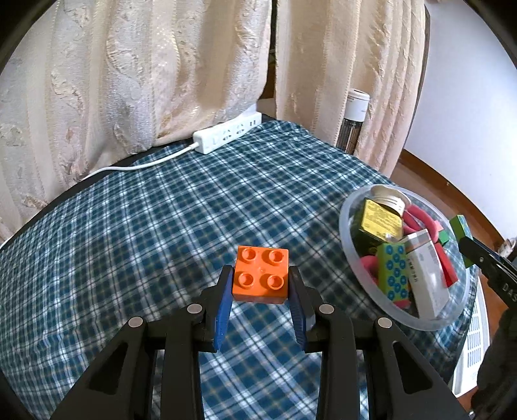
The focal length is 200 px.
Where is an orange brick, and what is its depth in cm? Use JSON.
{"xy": [261, 268], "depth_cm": 11.2}
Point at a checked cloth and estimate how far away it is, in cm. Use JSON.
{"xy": [137, 244], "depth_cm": 22.3}
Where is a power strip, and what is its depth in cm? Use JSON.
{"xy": [210, 139], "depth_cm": 36.2}
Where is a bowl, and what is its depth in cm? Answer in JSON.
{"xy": [354, 203], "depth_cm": 23.7}
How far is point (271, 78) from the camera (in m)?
0.450
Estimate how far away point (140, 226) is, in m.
0.242
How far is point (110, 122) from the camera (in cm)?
25.8
